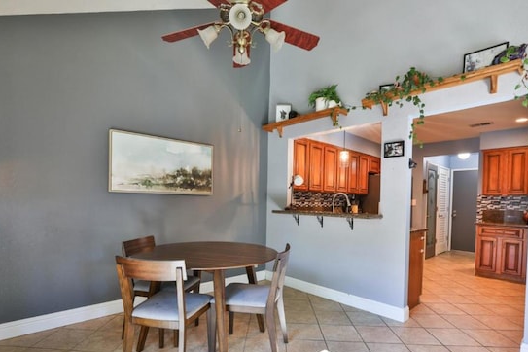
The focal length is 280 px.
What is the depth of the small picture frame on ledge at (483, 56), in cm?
228.7
